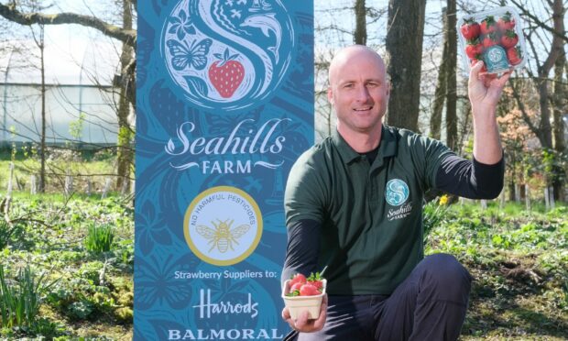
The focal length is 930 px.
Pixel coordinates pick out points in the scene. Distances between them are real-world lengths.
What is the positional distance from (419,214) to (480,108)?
0.53 metres

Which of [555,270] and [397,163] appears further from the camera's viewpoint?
[555,270]

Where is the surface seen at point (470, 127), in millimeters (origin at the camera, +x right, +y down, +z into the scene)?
(3190, -729, 15938)

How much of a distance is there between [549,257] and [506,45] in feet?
15.7

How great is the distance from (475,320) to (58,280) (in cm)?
283

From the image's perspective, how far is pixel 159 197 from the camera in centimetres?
505

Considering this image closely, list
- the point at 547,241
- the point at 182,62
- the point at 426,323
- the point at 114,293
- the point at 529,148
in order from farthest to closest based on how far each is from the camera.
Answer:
the point at 529,148
the point at 547,241
the point at 114,293
the point at 182,62
the point at 426,323

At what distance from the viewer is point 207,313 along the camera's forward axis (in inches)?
199

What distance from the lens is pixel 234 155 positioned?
16.6ft

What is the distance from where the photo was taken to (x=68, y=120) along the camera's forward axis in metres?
26.6

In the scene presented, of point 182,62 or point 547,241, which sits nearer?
point 182,62

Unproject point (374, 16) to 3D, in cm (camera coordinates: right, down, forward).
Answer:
(142, -241, 1465)

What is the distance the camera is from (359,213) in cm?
345

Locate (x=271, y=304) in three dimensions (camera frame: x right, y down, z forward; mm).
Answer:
(-67, 732, 5082)

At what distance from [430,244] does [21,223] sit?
157 inches

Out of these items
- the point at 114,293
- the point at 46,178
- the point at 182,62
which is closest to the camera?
the point at 182,62

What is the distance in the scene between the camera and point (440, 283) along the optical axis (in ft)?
10.4

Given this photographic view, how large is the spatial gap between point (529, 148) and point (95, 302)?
20.2 metres

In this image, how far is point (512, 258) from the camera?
7699mm

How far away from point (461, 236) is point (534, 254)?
4.47ft

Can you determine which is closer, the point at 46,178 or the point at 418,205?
the point at 418,205

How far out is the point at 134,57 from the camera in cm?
1055

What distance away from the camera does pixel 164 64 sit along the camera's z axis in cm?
505
